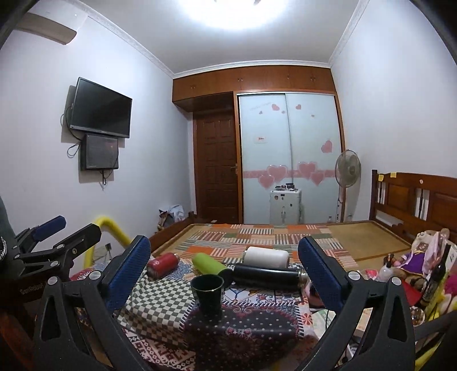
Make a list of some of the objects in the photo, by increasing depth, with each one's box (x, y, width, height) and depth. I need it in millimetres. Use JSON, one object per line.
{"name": "dark green cup", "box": [190, 274, 34, 42], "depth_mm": 363}
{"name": "black cylindrical bottle", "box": [233, 263, 74, 28], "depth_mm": 407}
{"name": "red can", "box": [147, 253, 33, 26], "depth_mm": 485}
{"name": "green bottle", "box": [192, 253, 41, 35], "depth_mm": 498}
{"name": "white cylindrical bottle", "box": [242, 246, 48, 22], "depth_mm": 498}
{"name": "wall-mounted television", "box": [70, 77, 62, 61], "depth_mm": 1055}
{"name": "electric fan", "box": [335, 150, 26, 39], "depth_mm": 1575}
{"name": "brown wooden door", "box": [311, 67, 24, 25], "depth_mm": 1925}
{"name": "white suitcase", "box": [270, 189, 31, 36], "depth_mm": 1931}
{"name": "brown wooden door", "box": [288, 66, 26, 23], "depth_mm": 1998}
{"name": "brown wooden door", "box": [237, 66, 53, 24], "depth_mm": 2097}
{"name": "brown wooden door", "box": [210, 68, 31, 25], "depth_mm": 2249}
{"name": "brown wooden door", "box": [193, 72, 28, 24], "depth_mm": 2327}
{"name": "brown wooden door", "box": [172, 75, 25, 26], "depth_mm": 2413}
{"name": "brown wooden door", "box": [194, 111, 45, 112], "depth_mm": 3063}

